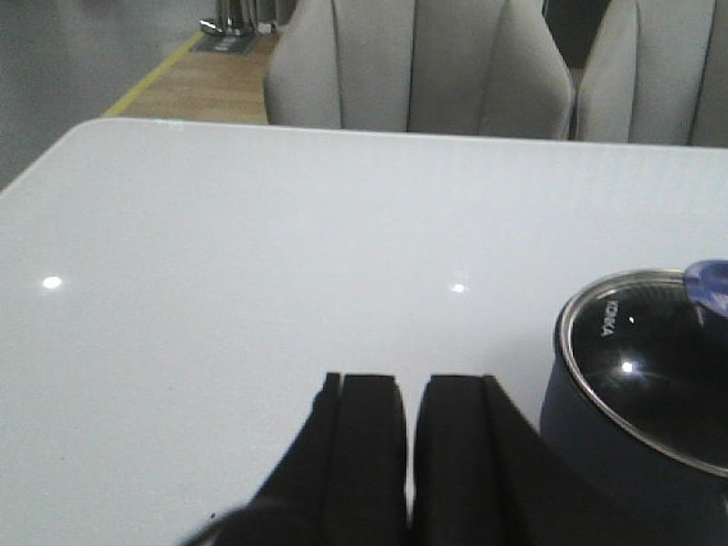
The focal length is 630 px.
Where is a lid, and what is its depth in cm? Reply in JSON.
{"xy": [696, 358], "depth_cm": 34.5}
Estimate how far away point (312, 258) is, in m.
0.58
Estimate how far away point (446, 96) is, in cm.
107.2
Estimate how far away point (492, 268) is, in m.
0.58
